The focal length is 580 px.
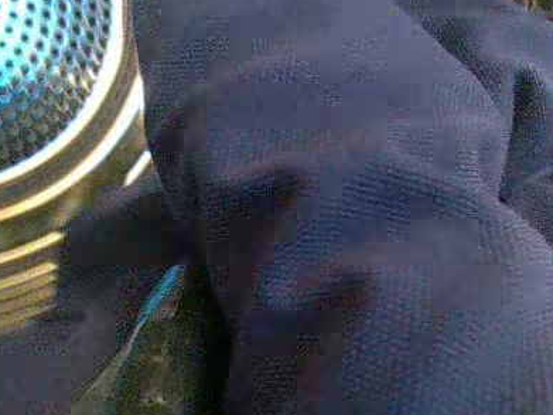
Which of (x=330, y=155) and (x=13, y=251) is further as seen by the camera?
(x=13, y=251)

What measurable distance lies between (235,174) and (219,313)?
1.9 centimetres

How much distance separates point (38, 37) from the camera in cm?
51.6

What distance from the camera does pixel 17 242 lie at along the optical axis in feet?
1.706

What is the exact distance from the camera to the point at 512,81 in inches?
3.92

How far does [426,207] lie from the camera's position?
0.067 m

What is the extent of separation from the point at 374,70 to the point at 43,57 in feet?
1.632

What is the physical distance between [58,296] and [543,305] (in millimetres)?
95

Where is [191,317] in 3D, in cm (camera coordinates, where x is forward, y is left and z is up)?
(7.5, 1.1, -1.4)

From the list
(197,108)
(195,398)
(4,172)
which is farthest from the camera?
(4,172)

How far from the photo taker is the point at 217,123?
87 millimetres

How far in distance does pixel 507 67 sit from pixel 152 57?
64 millimetres

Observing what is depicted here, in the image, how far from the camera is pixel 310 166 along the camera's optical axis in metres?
0.073

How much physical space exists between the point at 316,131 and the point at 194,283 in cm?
2.7

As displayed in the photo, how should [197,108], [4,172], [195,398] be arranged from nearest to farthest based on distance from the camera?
[195,398]
[197,108]
[4,172]

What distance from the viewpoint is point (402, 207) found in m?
0.067

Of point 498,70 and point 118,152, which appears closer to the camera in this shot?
point 498,70

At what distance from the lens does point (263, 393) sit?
6.6 centimetres

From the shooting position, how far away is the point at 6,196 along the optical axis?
514 millimetres

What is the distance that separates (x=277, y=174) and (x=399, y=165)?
0.016m

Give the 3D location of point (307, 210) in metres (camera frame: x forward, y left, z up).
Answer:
(0.070, -0.004, 0.000)

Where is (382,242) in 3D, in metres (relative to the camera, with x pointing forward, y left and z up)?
(0.065, -0.012, -0.004)
